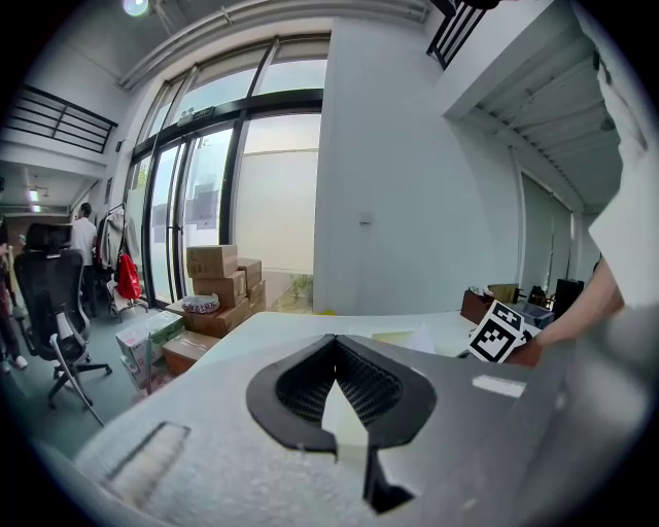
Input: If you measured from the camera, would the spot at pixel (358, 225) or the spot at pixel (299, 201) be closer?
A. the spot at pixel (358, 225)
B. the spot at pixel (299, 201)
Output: A.
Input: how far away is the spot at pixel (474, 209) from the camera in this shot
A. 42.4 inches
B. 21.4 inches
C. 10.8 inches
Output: A.
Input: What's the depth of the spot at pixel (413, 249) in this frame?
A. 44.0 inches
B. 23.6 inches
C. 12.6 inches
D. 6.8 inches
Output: A.
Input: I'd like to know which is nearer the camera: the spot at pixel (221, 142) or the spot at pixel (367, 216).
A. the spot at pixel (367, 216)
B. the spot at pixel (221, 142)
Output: A.
